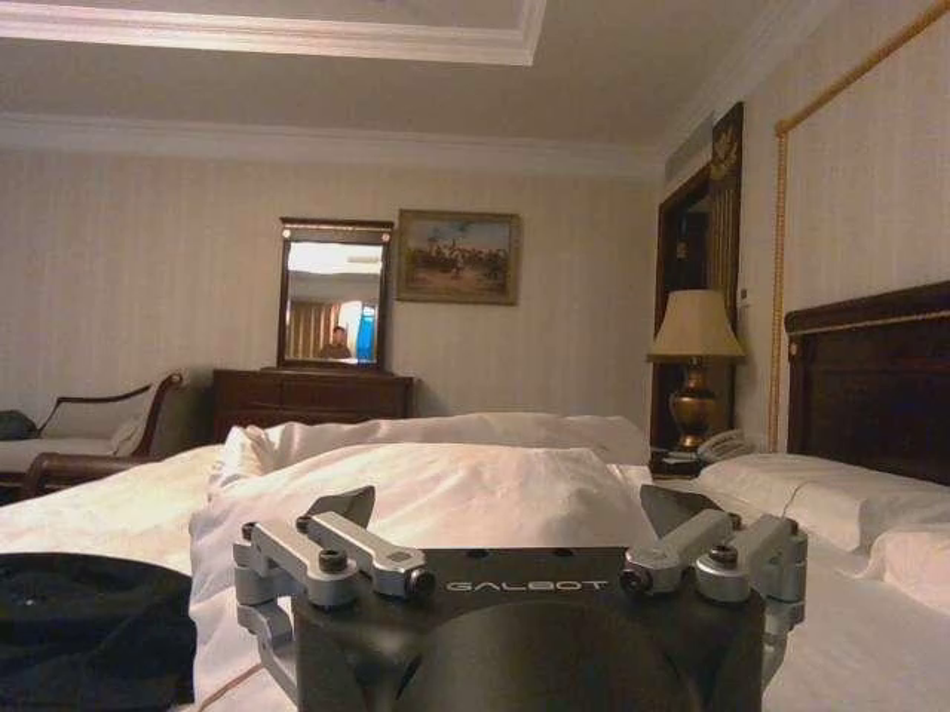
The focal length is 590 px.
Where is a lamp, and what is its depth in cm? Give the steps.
Position in the image: (693, 334)
Edges: (672, 416), (718, 292)
Apparent size = √((718 − 672)² + (416 − 292)²) = 132 px
True size ≈ 55.5 cm
Depth = focal length × true size ÷ apparent size = 590 × 55.5 ÷ 132 = 248.1 cm
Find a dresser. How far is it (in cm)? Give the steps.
Position in the image: (272, 396)
Edges: (214, 405), (411, 405)
Apparent size = 411 − 214 = 197 px
True size ≈ 107.4 cm
Depth = focal length × true size ÷ apparent size = 590 × 107.4 ÷ 197 = 321.7 cm
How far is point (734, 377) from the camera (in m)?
2.571
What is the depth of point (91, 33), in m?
2.734
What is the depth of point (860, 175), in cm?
180.7
